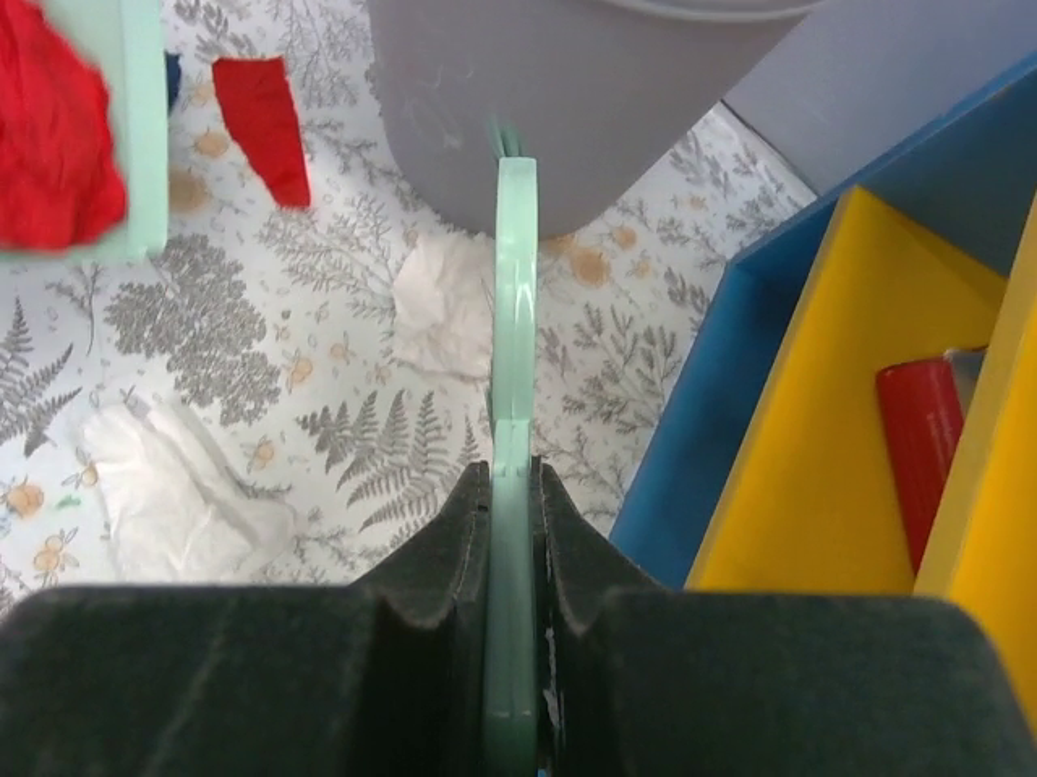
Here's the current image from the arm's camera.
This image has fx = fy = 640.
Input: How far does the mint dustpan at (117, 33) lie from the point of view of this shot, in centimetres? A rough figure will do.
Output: 24 cm.
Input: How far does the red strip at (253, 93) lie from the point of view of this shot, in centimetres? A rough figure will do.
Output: 44 cm.
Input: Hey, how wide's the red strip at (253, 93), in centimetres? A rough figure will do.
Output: 4 cm.
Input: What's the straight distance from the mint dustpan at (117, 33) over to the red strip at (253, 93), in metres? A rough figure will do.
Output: 0.21 m.
